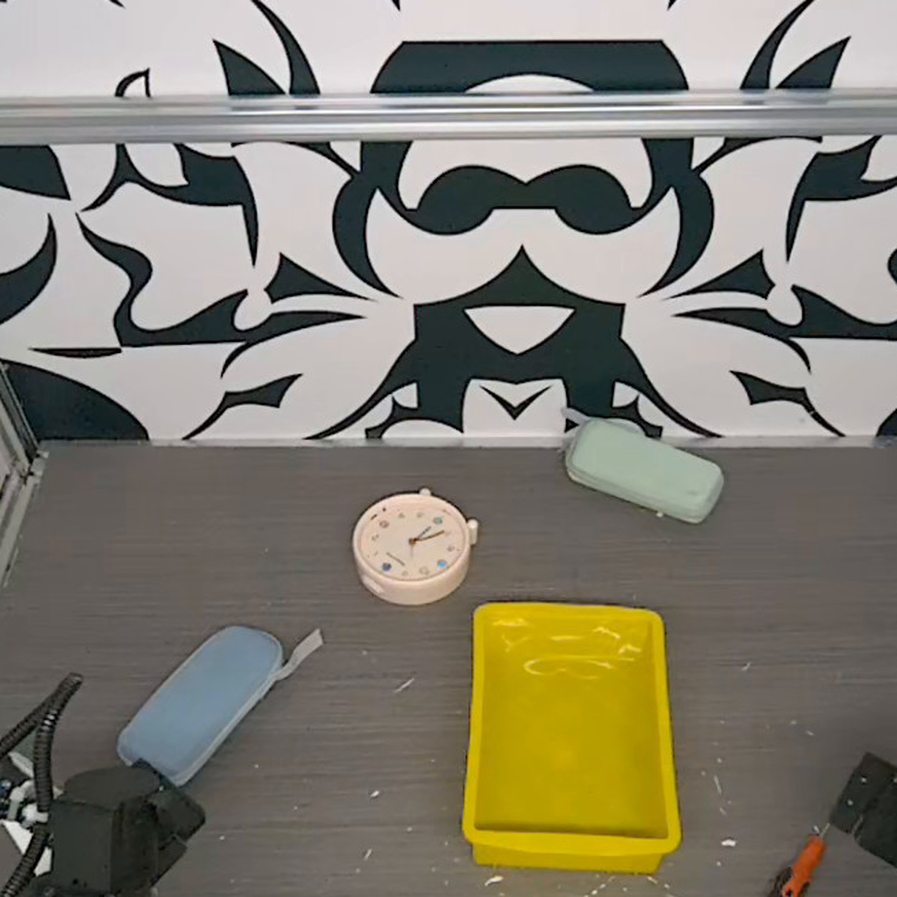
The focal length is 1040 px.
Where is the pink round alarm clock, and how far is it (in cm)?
(414, 548), 110.2 cm
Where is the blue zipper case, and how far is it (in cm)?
(203, 705), 98.6 cm
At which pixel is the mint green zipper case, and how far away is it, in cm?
(682, 484), 117.4 cm
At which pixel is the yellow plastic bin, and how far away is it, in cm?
(570, 745), 99.4 cm
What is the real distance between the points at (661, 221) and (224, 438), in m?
0.574
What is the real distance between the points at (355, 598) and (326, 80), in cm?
49.9
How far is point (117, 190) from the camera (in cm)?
102.7
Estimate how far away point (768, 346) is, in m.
1.173
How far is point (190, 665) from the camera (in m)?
1.029
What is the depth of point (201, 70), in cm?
94.2
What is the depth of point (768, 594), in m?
1.104
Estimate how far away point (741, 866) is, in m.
0.911
